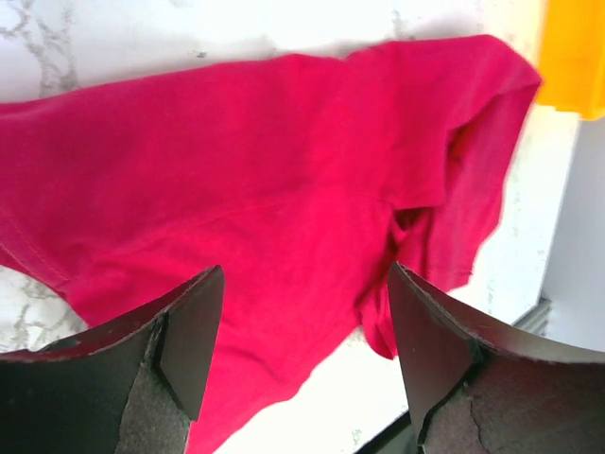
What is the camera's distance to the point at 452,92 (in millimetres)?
258

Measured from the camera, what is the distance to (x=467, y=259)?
0.359m

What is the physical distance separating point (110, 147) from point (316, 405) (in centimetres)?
26.2

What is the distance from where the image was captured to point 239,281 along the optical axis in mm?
218

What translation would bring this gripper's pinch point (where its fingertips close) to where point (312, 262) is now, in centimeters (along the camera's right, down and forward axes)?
(0.5, 0.4, 10.1)

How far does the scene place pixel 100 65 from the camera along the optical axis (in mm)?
156

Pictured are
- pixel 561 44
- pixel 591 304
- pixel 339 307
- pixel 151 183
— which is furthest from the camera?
pixel 591 304

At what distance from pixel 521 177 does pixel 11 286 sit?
495 mm

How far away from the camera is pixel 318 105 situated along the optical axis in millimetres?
215

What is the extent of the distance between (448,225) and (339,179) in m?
0.113

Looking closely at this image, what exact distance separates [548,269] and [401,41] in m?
0.591

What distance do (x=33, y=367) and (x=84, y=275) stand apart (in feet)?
0.433

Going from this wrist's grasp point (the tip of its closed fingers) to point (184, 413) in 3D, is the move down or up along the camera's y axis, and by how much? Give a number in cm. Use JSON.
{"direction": "down", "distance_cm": 3.3}

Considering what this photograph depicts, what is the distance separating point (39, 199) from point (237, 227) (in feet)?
0.304

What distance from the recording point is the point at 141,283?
0.181 m

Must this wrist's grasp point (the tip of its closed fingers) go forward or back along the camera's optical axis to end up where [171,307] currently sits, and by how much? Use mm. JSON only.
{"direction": "back", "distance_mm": 51}

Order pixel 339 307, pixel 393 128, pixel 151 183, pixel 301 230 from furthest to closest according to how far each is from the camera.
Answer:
1. pixel 339 307
2. pixel 393 128
3. pixel 301 230
4. pixel 151 183

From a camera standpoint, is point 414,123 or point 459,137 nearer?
point 414,123

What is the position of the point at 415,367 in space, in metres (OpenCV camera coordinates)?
(0.033, 0.042, 0.112)

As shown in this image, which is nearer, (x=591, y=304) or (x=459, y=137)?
(x=459, y=137)

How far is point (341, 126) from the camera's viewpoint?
9.09 inches

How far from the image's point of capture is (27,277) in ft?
0.526

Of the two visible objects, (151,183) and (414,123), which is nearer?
(151,183)

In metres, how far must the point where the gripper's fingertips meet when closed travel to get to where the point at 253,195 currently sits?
0.076

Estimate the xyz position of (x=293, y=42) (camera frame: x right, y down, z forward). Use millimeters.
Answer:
(-8, -106, 209)

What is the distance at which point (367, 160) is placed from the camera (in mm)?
257

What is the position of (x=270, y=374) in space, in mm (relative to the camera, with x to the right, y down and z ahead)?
(-25, 99, 251)
